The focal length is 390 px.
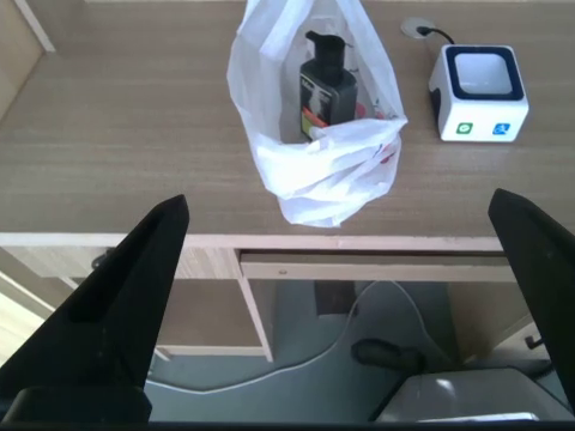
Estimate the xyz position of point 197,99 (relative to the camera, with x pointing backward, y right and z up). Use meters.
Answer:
(-0.559, -0.126, 0.159)

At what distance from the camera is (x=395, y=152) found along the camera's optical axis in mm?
440

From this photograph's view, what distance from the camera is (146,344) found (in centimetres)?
10.0

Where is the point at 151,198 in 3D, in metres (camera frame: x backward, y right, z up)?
(-0.462, -0.156, 0.019)

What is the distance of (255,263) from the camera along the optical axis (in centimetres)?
52.4

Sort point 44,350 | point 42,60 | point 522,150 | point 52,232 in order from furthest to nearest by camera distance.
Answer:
point 42,60 → point 522,150 → point 52,232 → point 44,350

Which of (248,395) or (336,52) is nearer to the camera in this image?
(336,52)

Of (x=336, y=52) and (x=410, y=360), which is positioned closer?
(x=336, y=52)

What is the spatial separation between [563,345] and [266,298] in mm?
793

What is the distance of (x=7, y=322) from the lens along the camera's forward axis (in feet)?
2.157

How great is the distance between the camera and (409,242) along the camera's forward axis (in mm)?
430

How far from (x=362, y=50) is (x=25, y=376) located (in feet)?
1.532

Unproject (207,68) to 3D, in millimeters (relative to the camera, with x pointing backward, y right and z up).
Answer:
(-598, -118, 216)

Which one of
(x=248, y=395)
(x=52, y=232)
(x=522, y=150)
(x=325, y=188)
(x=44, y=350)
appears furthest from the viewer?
(x=248, y=395)

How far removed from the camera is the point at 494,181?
466 millimetres

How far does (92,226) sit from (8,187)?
0.425ft

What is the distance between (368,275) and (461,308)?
612 millimetres

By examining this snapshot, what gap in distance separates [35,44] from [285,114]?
1.327 ft

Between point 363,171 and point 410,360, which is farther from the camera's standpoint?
point 410,360

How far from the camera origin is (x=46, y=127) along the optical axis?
535 millimetres

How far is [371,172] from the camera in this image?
15.98 inches

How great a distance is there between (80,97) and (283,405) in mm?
805

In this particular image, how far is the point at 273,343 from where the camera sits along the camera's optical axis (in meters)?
1.065
